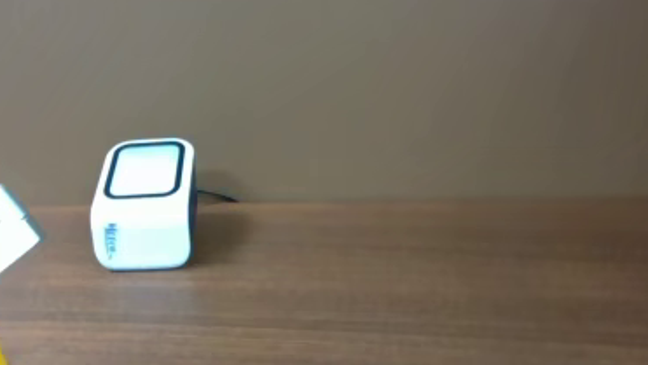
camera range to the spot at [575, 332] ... 16 inches
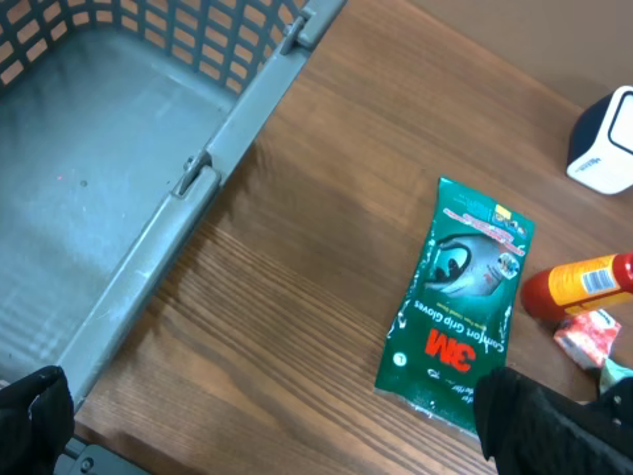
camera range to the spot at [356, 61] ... 24 inches
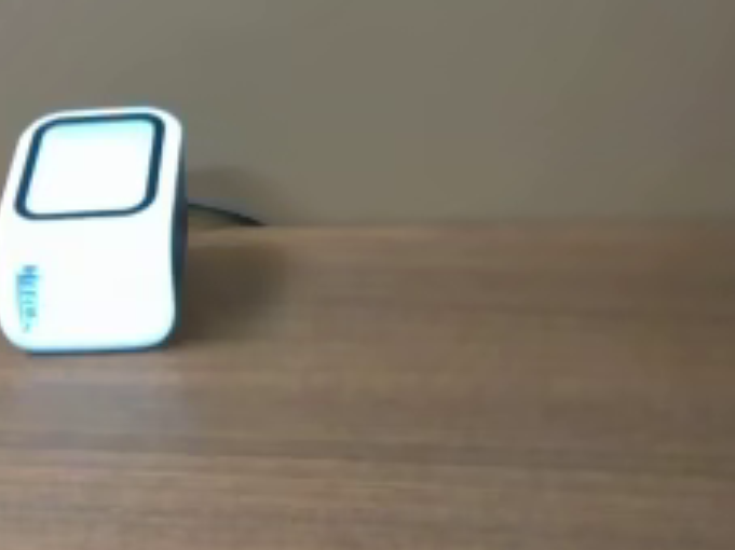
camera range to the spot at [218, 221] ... 25 inches
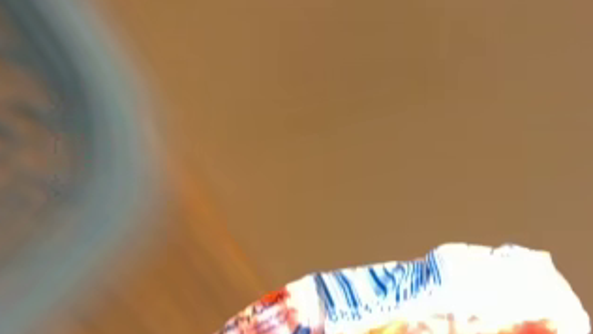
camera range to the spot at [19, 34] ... 23 inches
